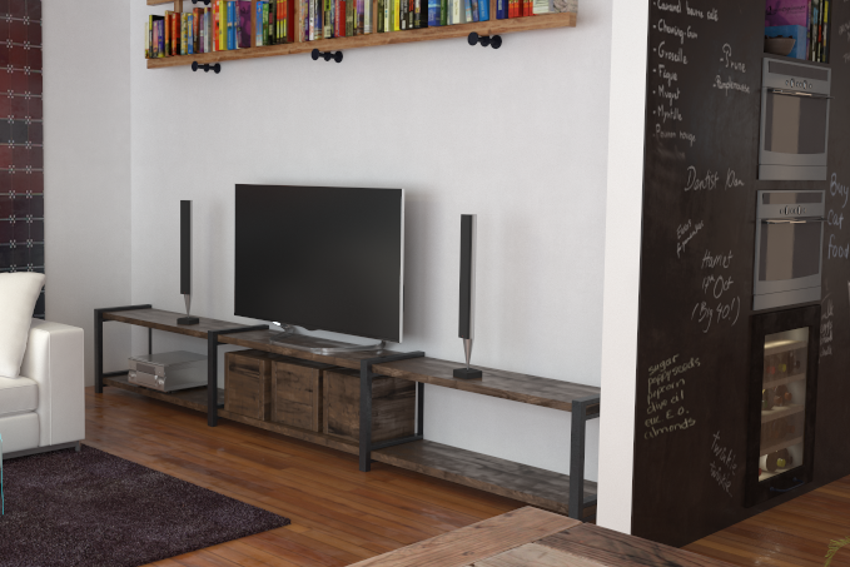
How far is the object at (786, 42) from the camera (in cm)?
451.5
